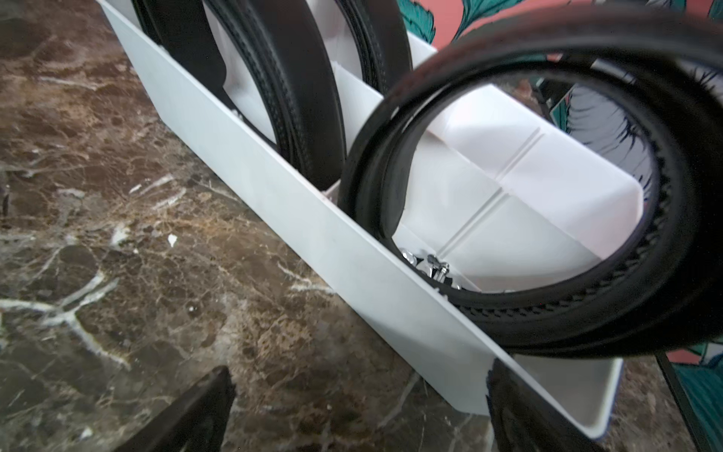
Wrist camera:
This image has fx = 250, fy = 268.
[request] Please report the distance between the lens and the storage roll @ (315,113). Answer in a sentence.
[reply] The distance between the camera and the storage roll @ (315,113) comes out to 13.1 centimetres.
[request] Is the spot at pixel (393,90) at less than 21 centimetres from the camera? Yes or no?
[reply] yes
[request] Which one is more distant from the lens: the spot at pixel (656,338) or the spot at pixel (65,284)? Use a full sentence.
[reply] Of the two, the spot at pixel (656,338) and the spot at pixel (65,284), the farther is the spot at pixel (65,284).
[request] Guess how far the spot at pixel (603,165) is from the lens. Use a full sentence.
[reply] Measured from the camera, the spot at pixel (603,165) is 16.1 centimetres away.
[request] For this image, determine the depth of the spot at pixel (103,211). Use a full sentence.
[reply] The distance from the camera to the spot at pixel (103,211) is 16.7 centimetres.
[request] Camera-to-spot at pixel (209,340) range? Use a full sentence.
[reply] From the lens, the spot at pixel (209,340) is about 14.4 centimetres away.
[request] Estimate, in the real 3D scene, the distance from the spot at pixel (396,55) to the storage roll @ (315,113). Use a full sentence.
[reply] The segment joining the spot at pixel (396,55) and the storage roll @ (315,113) has a length of 7.5 centimetres.
